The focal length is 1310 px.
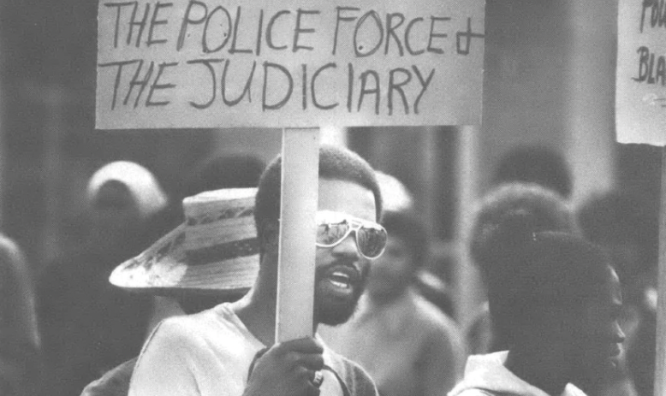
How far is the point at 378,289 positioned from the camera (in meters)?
3.44

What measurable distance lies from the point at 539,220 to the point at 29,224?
4.37ft

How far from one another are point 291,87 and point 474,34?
1.33ft

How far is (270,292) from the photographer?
3.02m

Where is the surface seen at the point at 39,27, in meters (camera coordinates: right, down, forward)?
(-0.76, -0.44, 3.38)

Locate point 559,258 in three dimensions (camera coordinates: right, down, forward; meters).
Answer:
(0.56, 0.15, 3.26)

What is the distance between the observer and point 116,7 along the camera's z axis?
283 cm

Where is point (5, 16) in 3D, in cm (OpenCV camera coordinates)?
(-85, -47, 341)

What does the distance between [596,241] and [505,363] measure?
1.98ft

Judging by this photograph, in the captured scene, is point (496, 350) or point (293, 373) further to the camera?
point (496, 350)

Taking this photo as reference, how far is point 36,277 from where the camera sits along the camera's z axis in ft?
11.3

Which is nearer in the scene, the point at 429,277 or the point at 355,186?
the point at 355,186

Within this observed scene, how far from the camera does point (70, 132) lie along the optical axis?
11.3ft

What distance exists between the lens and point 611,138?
3.71 meters

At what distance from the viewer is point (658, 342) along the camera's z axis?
10.3 feet

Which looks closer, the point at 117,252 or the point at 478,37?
the point at 478,37

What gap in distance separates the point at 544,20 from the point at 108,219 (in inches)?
53.3

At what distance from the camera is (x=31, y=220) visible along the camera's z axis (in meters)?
3.43

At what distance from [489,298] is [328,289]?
48 centimetres

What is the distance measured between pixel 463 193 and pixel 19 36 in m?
1.28

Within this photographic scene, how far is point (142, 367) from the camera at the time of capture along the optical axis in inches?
122
